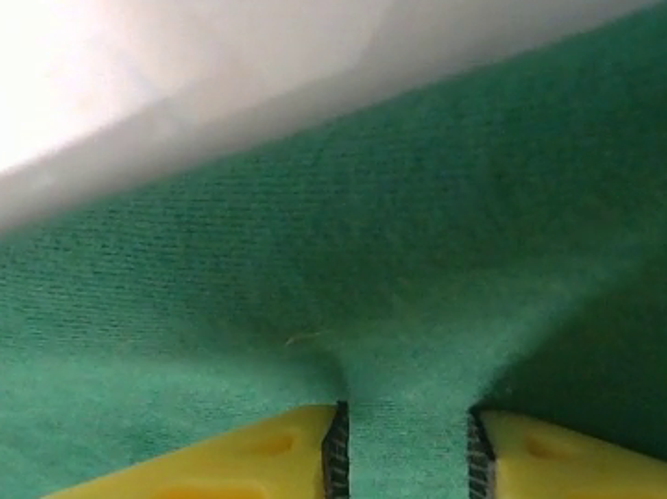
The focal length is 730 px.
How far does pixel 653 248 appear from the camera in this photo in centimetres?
6.3

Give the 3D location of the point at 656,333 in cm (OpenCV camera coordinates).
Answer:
(3.2, 0.8, 6.9)

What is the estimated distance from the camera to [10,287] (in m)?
0.102

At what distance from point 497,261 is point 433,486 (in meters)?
0.044

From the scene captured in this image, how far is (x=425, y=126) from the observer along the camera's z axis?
6.4 cm

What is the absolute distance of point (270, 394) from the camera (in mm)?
99

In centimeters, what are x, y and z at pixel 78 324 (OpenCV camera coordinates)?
(-3.4, 1.0, 10.1)

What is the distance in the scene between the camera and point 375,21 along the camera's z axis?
0.061 meters

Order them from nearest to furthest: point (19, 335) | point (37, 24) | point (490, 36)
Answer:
1. point (490, 36)
2. point (37, 24)
3. point (19, 335)

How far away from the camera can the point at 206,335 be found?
3.67 inches

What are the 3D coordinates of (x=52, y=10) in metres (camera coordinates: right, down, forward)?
(-0.029, -0.025, 0.076)

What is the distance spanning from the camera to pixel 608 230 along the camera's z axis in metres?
0.063

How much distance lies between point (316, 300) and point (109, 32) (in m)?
0.036

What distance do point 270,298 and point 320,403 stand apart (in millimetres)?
19

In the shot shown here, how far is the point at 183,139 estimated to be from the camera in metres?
0.081

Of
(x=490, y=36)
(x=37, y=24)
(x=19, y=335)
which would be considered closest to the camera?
(x=490, y=36)

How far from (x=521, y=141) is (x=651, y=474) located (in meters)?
0.037

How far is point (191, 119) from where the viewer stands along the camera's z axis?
7.8 cm

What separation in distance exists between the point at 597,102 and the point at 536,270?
0.020 meters

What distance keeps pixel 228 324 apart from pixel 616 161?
0.167ft

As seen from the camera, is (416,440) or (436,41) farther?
(416,440)

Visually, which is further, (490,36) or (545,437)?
(545,437)

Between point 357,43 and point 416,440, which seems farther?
point 416,440
